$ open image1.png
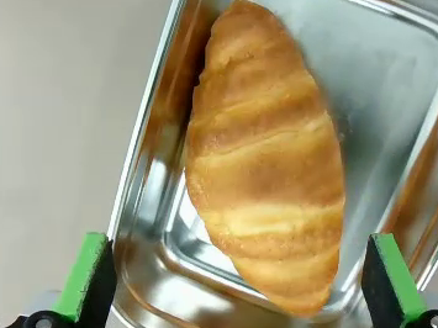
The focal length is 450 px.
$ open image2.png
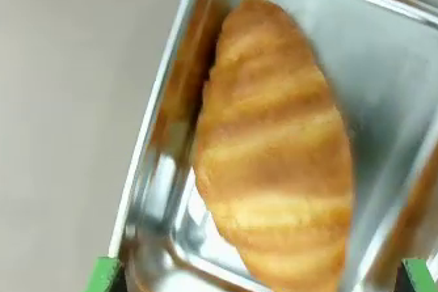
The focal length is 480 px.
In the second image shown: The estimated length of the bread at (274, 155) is 12.6 cm.
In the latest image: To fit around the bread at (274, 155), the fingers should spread 6.8 cm.
